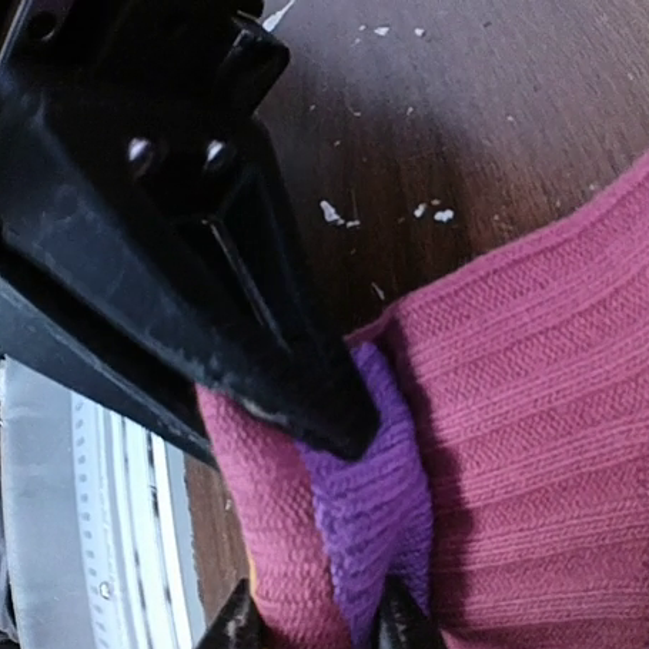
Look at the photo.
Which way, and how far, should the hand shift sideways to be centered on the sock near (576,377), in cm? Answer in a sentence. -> To be in line with the sock near (576,377), the fingertips should slide 3.9 centimetres to the right.
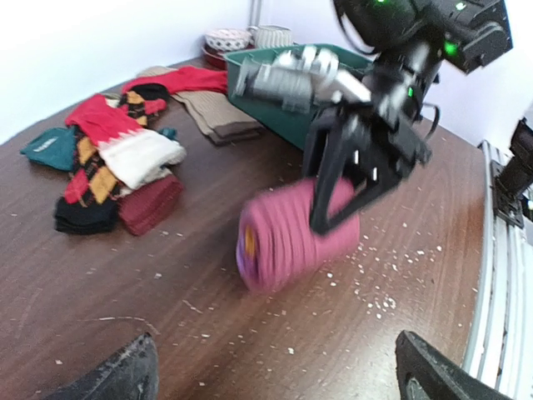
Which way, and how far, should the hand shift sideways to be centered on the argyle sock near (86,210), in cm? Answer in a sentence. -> To be in line with the argyle sock near (86,210), the fingertips should slide 20.0 centimetres to the left.
